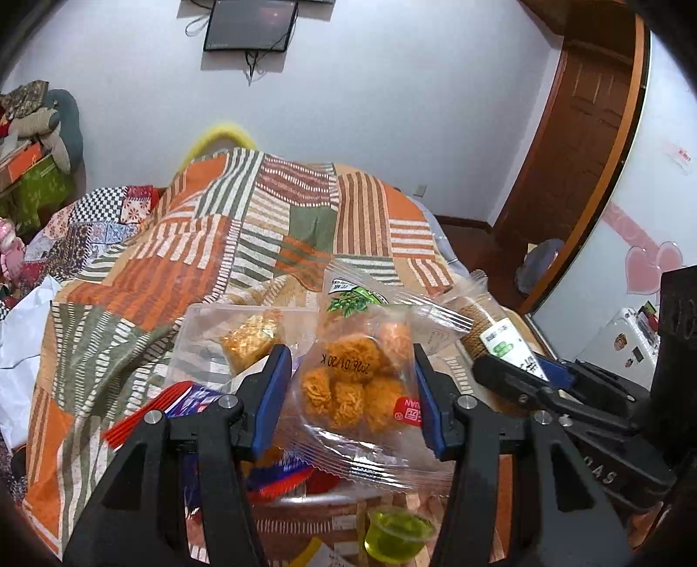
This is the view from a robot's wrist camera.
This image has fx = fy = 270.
Question: Please identify which of the point at <549, 170> and the point at <248, 179> is nearest the camera.
Answer: The point at <248, 179>.

Question: Please identify which of the point at <363, 63> and the point at <524, 202> is nearest the camera.
Answer: The point at <363, 63>.

Question: Please identify which of the point at <162, 171> and the point at <339, 320> is nearest the camera.
Answer: The point at <339, 320>.

Question: Quick one: depth of the point at <364, 143>? Round it.
Answer: 139 cm.

Question: what is distance between the point at <364, 143> and the point at <549, 170>
Round it.
Answer: 140 cm.

